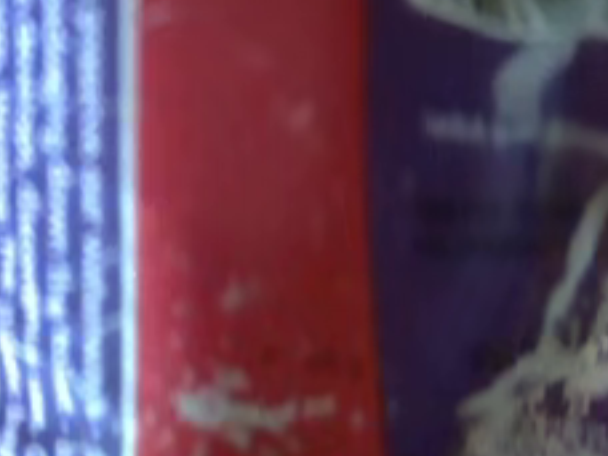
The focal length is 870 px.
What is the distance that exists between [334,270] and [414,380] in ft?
0.04

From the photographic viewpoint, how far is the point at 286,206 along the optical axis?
0.06 m

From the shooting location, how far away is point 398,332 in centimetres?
6.7

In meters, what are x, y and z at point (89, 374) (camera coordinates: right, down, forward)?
(-0.015, 0.011, 0.061)

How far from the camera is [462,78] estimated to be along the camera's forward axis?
68 mm

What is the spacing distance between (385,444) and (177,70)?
31 mm

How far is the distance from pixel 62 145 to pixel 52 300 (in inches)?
0.45

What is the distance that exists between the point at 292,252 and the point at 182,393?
1.2cm

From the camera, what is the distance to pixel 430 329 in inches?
2.70

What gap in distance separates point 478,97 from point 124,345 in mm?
33

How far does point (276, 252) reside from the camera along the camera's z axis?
6.1cm

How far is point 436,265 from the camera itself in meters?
0.07

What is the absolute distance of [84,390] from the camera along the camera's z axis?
61mm

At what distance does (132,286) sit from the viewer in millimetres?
60

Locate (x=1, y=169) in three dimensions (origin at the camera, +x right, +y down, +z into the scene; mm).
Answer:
(-22, -4, 61)

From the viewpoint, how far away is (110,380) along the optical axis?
60mm

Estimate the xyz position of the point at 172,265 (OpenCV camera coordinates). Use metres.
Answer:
(-0.009, 0.003, 0.059)
